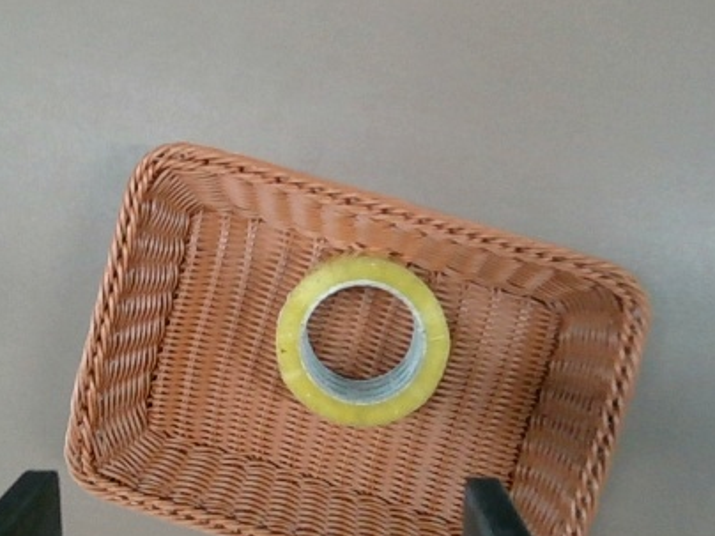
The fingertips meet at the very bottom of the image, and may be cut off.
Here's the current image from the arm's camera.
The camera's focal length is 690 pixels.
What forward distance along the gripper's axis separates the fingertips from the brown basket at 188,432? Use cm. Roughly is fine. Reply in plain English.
Looking down the gripper's axis, the fingertips are behind the brown basket at 188,432 by 34 cm.
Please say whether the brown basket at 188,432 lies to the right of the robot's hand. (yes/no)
No
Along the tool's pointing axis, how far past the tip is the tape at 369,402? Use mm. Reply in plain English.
Looking down the gripper's axis, the fingertips are behind the tape at 369,402 by 286 mm.
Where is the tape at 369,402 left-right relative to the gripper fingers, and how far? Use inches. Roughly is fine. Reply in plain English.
Lining my fingers up with the tape at 369,402 takes a sideways move of 2 in to the right.
